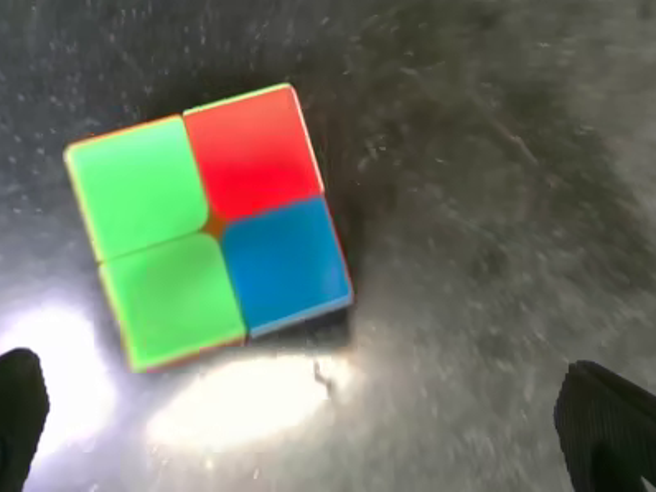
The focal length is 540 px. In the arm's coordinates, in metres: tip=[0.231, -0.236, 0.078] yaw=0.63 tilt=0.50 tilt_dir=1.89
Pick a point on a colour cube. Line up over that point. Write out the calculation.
Colour cube: pixel (210, 222)
Where the gripper would land: (285, 328)
Gap right in the image ~ -0.018 m
Gap up in the image ~ 0.025 m
Image right, in the arm's axes = (cos(yaw), sin(yaw)) = (cos(0.63), sin(0.63)) = (0.808, 0.589)
Image up, in the arm's axes = (-sin(yaw), cos(yaw)) = (-0.589, 0.808)
Move = gap right * image right + gap up * image up = -0.018 * (0.808, 0.589) + 0.025 * (-0.589, 0.808) = (-0.029, 0.010) m
Target = tip + move = (0.231, -0.236) + (-0.029, 0.010) = (0.202, -0.226) m
Length of the move = sqrt((-0.029)**2 + 0.010**2) = 0.031 m
Lined up to begin with (within 0.02 m)? 0.031 >= 0.02, so no
